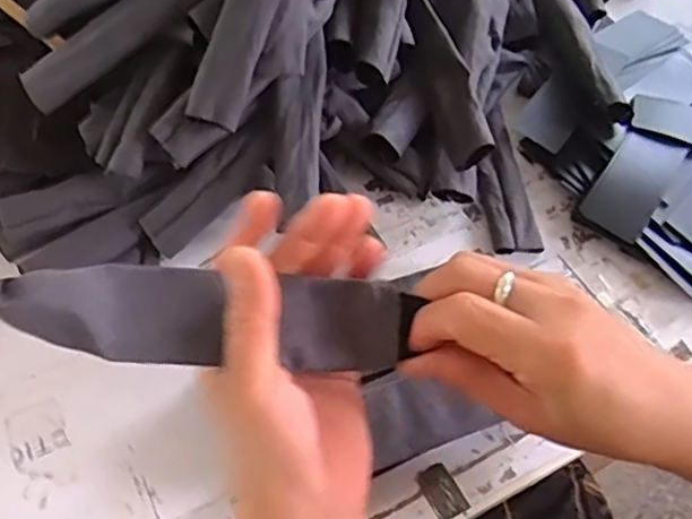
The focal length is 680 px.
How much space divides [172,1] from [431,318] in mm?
303

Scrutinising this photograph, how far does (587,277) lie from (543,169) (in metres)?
0.107

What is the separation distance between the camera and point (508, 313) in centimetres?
28.9

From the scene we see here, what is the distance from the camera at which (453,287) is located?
0.303 m

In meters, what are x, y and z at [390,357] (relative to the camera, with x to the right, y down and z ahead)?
(0.020, 0.045, 0.314)

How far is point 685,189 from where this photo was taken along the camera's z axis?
560 mm

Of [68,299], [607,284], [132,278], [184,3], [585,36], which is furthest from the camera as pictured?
[585,36]

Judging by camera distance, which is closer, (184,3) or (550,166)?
(184,3)

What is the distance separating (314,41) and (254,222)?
0.772ft

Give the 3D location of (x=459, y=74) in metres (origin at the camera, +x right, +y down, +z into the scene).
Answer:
(0.090, -0.149, 0.549)

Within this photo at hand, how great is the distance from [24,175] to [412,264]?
306mm

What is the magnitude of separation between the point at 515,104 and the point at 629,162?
0.125m

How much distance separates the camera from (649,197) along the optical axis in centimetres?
55.6

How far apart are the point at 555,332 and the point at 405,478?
0.644 ft

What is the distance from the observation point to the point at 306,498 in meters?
0.277

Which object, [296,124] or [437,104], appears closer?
[296,124]

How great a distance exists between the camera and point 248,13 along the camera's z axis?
1.450ft

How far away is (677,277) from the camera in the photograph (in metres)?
0.527

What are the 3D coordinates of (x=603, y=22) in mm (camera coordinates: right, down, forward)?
(252, -235, 682)

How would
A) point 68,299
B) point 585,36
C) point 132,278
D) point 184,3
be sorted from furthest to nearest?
point 585,36 > point 184,3 > point 132,278 > point 68,299

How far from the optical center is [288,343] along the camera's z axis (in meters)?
0.305

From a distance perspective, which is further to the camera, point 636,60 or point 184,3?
point 636,60

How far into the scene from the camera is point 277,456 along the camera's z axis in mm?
270
